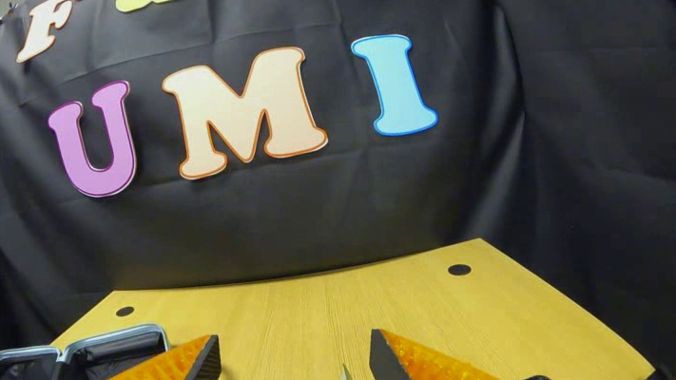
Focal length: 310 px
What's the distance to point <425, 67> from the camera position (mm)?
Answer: 787
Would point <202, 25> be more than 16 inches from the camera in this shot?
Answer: Yep.
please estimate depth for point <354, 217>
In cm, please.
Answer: 78.6
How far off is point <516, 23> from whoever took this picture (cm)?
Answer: 75.6
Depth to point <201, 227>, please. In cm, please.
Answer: 71.8
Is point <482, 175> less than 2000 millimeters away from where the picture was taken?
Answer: Yep.
